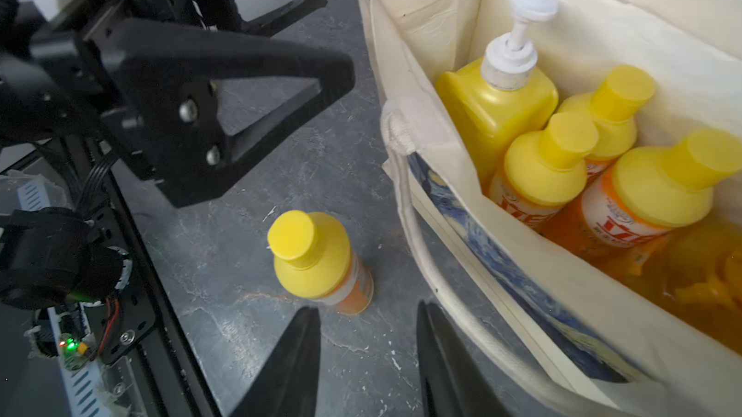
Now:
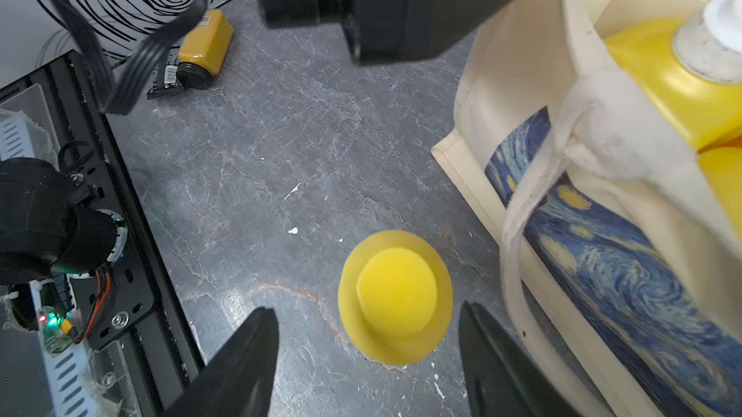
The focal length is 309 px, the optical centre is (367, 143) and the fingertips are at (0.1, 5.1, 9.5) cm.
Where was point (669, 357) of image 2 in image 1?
[530, 288]
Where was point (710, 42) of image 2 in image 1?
[490, 66]
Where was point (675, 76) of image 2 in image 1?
[484, 89]
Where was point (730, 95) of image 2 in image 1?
[517, 98]
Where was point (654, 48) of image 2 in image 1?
[472, 73]
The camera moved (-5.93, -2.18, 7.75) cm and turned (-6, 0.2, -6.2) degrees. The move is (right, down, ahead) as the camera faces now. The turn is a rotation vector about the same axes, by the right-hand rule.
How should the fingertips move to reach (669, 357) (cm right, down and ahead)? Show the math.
Match in image 1: (530, 288)
Lens distortion: small
With the camera's turn undone = (530, 288) rotated by (6, -0.2, 6.2) degrees = (507, 266)
Shift in x = 507 − 669 = -162 px
Pixels from centre = 507 − 367 = 140 px
Depth = (focal length × move right − pixels from centre × move ahead) ÷ shift = (309 × (-5.93) − 140 × 7.75) ÷ (-162) = (-1832.37 − 1085) ÷ (-162) = -2917.37 ÷ (-162) = 18.0 cm
Right of the camera ≈ 17.7 cm
Down from the camera ≈ 11.6 cm
Offset = (right, down, depth) − fingertips = (17.7, 11.6, 18.0) − (0.1, 5.1, 9.5) = (17.6, 6.5, 8.5) cm
Between the fingers? no
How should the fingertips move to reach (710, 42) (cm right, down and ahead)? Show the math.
Match in image 1: (490, 66)
Lens distortion: small
With the camera's turn undone = (490, 66) rotated by (6, -0.2, 6.2) degrees = (502, 45)
Shift in x = 502 − 710 = -208 px
Pixels from centre = 502 − 367 = 135 px
Depth = (focal length × move right − pixels from centre × move ahead) ÷ shift = (309 × (-5.93) − 135 × 7.75) ÷ (-208) = (-1832.37 − 1046.25) ÷ (-208) = -2878.62 ÷ (-208) = 13.8 cm
Right of the camera ≈ 15.4 cm
Down from the camera ≈ -4.2 cm
Offset = (right, down, depth) − fingertips = (15.4, -4.2, 13.8) − (0.1, 5.1, 9.5) = (15.3, -9.3, 4.3) cm
Between the fingers? no
